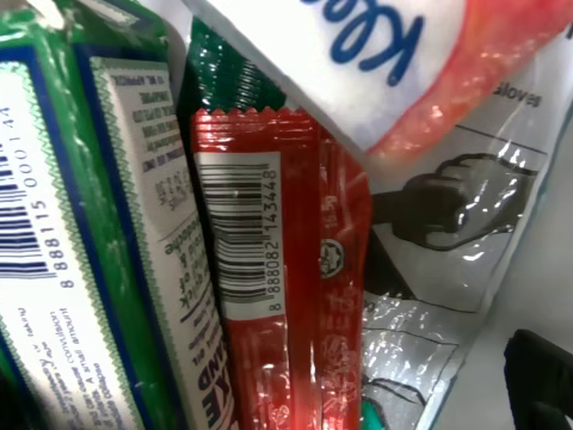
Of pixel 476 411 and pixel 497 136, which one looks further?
pixel 476 411

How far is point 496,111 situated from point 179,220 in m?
0.065

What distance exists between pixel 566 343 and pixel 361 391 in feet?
0.194

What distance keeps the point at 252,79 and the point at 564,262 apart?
0.284 ft

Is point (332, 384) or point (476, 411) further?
point (476, 411)

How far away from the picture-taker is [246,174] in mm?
72

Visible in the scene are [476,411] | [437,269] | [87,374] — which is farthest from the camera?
[476,411]

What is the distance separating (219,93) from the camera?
7.1cm

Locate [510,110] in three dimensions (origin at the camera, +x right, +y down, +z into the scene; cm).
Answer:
(4.5, -2.1, 7.6)

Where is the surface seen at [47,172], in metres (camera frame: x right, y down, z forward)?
(-0.034, -0.006, 0.056)

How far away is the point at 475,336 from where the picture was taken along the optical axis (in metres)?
0.097

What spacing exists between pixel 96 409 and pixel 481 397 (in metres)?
0.098

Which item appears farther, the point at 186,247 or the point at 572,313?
the point at 572,313

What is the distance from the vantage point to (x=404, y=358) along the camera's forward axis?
9.7 cm

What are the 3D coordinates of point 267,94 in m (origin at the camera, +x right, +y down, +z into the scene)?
(-0.003, -0.022, 0.070)

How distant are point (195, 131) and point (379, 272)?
0.050 metres

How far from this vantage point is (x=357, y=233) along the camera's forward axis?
78 mm

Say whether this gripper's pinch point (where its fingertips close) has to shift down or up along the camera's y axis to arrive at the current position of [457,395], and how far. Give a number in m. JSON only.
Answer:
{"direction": "down", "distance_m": 0.018}

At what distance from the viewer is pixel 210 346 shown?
7.8 cm

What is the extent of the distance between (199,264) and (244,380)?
30mm

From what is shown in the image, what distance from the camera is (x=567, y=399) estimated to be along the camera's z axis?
0.067 m

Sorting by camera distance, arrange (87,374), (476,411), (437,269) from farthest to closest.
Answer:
(476,411), (437,269), (87,374)

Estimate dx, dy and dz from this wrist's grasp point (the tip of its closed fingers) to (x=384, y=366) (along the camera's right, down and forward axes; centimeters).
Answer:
(2.1, 0.5, 0.2)

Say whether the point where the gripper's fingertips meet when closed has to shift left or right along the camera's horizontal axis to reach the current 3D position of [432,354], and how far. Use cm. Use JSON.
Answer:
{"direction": "right", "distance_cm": 3.3}

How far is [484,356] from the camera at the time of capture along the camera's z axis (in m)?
0.103

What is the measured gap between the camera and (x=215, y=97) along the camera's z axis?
0.071m

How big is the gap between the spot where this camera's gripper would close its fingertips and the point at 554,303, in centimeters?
6.6
